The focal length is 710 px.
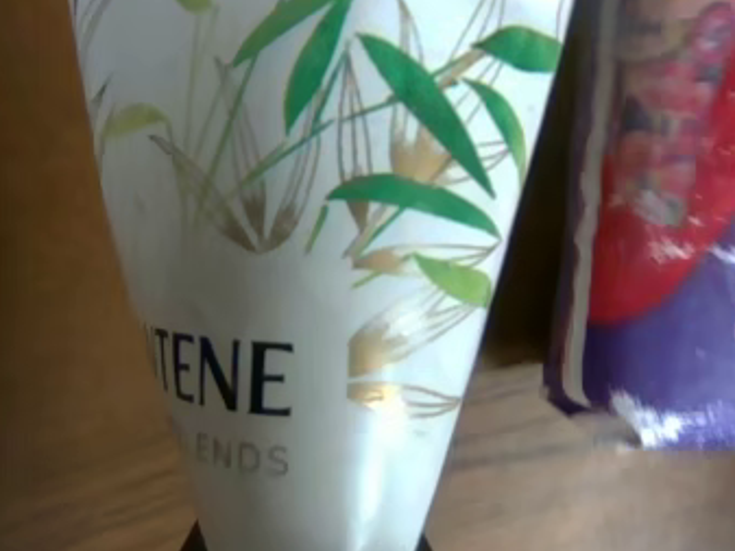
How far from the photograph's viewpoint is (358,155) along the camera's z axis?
0.061 meters

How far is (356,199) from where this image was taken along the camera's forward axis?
62 millimetres

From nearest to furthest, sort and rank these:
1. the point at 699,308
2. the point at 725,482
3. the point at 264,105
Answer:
1. the point at 264,105
2. the point at 699,308
3. the point at 725,482

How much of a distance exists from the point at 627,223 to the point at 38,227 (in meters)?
0.141

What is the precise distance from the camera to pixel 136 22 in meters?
0.064

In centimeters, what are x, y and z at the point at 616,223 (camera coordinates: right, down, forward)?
(5.5, -1.2, 16.3)

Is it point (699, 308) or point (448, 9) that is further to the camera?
point (699, 308)

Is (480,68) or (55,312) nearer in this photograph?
(480,68)

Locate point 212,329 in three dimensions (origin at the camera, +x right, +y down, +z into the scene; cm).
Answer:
(-1.4, 0.5, 6.3)

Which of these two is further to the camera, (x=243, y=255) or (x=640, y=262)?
(x=640, y=262)

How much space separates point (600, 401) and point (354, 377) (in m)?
0.120

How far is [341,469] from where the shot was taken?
6.3 cm

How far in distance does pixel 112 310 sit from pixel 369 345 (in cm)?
13.5

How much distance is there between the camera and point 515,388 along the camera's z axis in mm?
212

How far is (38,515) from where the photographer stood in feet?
0.588

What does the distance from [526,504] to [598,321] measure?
2.99 inches

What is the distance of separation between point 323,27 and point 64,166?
13.5cm

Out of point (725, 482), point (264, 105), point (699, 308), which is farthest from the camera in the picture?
point (725, 482)

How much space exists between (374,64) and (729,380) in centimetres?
13.7

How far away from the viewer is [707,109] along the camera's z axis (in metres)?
0.156

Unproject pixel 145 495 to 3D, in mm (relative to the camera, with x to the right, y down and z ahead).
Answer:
(-60, 59, 186)

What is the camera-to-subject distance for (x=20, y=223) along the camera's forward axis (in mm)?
172

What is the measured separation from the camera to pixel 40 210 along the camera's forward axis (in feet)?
0.568
